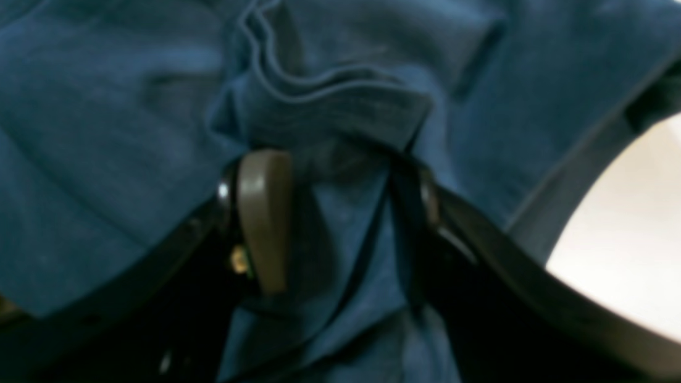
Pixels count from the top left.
(1) Say the depth of the point at (426, 359). I need it in millimetres. No need to be exact.
Solution: 104 mm
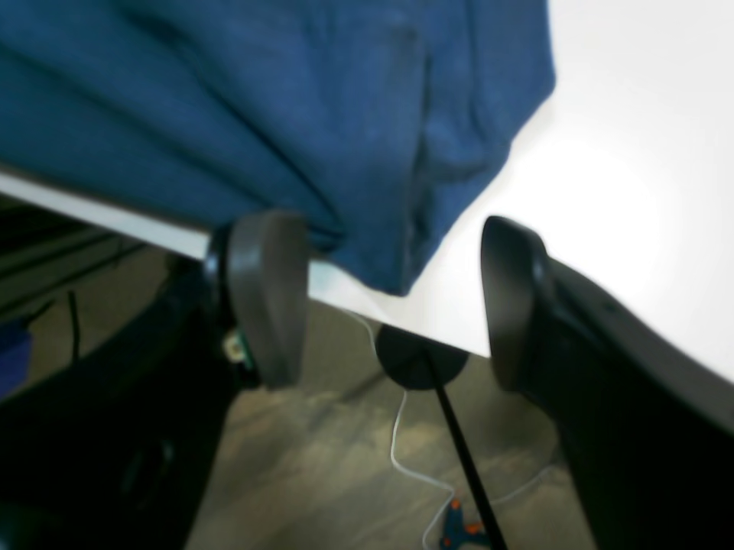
(2) Say the depth of the point at (108, 47). I need it in millimetres. No need to be exact.
Solution: 132 mm
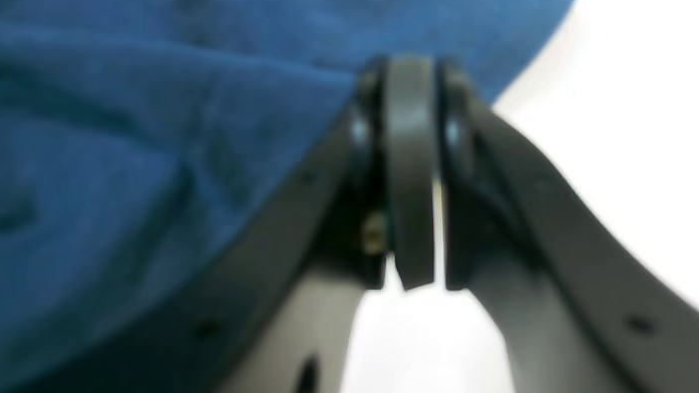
(3) Say the depth of the point at (289, 4). I need it in millimetres. No need to be exact.
Solution: 161 mm
